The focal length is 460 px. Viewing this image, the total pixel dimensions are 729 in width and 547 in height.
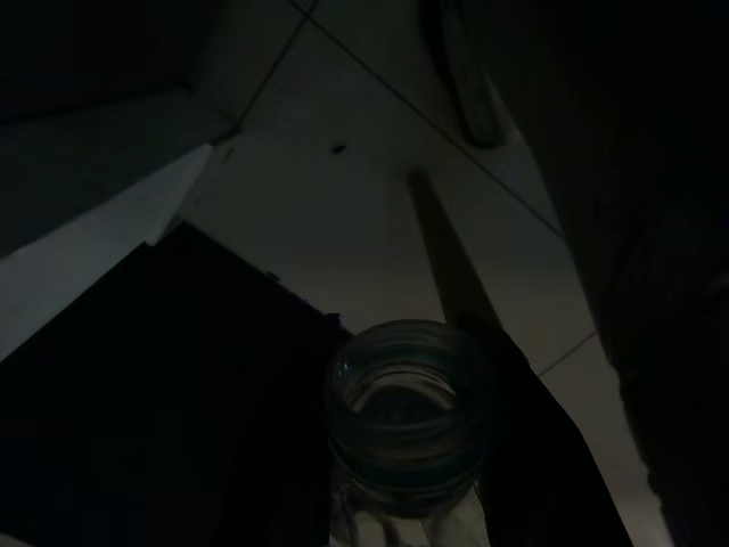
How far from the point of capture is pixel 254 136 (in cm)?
58.0

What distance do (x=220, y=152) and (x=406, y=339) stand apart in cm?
51.7

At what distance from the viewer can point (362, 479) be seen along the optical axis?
3.05 inches

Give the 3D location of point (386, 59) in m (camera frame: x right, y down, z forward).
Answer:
(0.023, -0.238, 0.533)

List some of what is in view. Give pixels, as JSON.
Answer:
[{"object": "jar", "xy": [410, 423]}]

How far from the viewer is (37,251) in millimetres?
255

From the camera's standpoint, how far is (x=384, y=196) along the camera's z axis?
23.83 inches

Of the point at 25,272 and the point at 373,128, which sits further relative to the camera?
the point at 373,128

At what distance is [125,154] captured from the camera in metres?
0.360

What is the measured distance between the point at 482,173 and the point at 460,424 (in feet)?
1.760

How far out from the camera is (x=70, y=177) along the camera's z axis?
0.297 metres

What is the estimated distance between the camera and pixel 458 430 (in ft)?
0.243

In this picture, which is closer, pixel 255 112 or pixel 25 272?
pixel 25 272

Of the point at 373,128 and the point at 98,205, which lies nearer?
the point at 98,205

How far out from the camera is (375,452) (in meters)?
0.074

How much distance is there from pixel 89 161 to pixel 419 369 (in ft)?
1.065

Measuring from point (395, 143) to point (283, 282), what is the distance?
257mm

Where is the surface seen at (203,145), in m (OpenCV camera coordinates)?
(-0.169, -0.126, 0.478)
